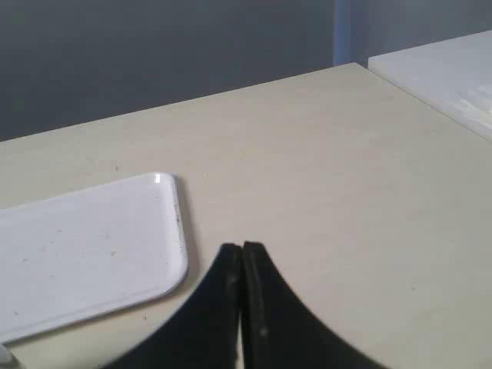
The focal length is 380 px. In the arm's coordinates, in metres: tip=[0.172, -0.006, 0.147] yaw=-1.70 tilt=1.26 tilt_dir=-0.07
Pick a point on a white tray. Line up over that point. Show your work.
White tray: at (93, 246)
Spot straight below the gripper: below the picture
Offset right in the picture ~ -0.183 m
Offset up in the picture ~ 0.182 m
Picture right, in the arm's axes = (cos(yaw), sin(yaw)) = (cos(-1.70), sin(-1.70)) = (-0.129, -0.992)
Picture up, in the arm's axes = (-sin(yaw), cos(yaw)) = (0.992, -0.129)
Move = offset right * picture right + offset up * picture up = -0.183 * (-0.129, -0.992) + 0.182 * (0.992, -0.129) = (0.204, 0.158) m
Target = tip + move = (0.172, -0.006) + (0.204, 0.158) = (0.376, 0.152) m
Distance to move = sqrt(0.204**2 + 0.158**2) = 0.258 m
Already lined up (within 0.02 m)? 0.258 >= 0.02, so no
